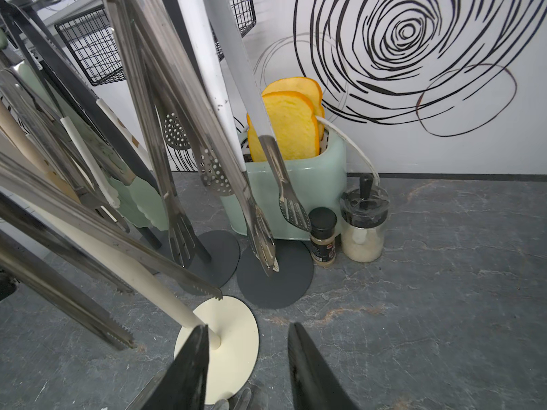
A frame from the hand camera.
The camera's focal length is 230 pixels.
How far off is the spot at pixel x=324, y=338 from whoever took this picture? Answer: About 335 millimetres.
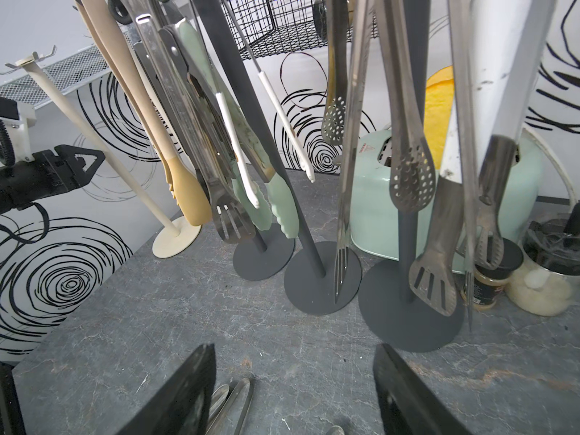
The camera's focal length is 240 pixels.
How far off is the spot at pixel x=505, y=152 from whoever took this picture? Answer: About 145 millimetres.
